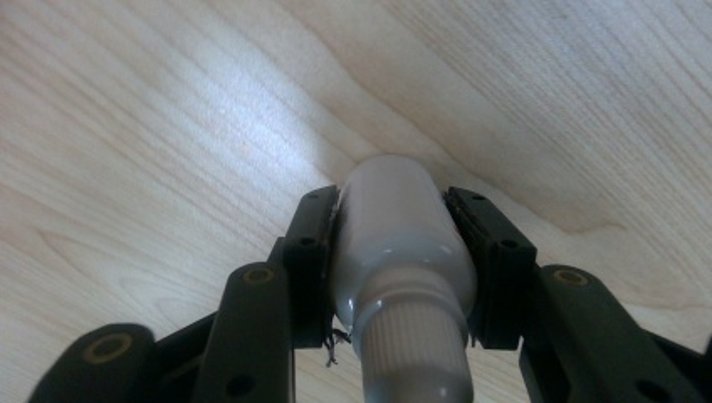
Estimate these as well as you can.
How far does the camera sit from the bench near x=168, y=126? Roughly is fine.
11 centimeters
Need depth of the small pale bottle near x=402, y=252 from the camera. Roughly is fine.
7 centimeters
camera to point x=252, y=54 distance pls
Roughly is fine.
10 centimeters
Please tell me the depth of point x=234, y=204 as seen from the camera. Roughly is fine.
12 centimeters
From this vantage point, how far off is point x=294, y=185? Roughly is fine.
12 centimeters
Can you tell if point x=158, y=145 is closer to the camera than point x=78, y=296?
yep
